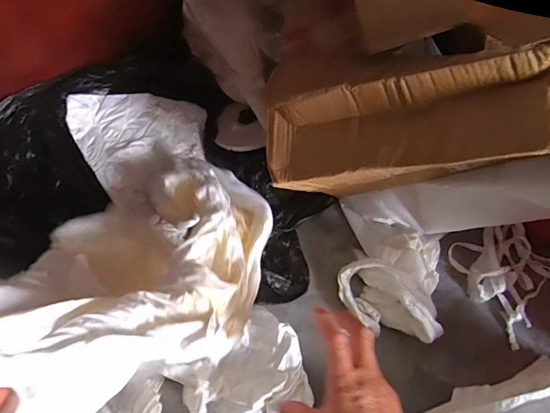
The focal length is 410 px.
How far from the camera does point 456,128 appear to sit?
1.293ft

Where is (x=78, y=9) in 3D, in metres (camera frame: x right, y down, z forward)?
(-0.327, -0.329, 0.692)

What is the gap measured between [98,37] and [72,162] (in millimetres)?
246

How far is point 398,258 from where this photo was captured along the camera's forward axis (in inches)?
25.28

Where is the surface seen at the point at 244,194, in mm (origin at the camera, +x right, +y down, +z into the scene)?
(-46, -18, 609)

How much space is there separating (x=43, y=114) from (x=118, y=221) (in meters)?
0.239

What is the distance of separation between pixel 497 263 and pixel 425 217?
6.06 inches

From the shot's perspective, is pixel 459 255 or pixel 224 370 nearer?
pixel 224 370

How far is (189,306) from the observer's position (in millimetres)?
366

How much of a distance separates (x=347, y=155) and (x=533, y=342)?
0.467 metres

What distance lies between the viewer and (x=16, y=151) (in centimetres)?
65.3

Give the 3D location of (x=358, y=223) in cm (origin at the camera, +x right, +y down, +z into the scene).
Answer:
(15.4, 3.1, 73.7)

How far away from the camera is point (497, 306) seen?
66.3cm

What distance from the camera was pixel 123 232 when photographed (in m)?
0.566

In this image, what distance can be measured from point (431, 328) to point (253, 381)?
10.39 inches

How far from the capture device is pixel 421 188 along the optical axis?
0.610m

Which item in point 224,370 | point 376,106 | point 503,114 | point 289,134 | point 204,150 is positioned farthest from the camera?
point 204,150

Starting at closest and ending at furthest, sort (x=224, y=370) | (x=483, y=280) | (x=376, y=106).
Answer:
(x=376, y=106)
(x=224, y=370)
(x=483, y=280)

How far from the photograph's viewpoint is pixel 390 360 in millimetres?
639

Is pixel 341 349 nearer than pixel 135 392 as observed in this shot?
Yes

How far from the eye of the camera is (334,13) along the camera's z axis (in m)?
0.556

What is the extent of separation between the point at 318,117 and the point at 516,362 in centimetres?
49.9

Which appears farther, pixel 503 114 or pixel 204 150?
pixel 204 150
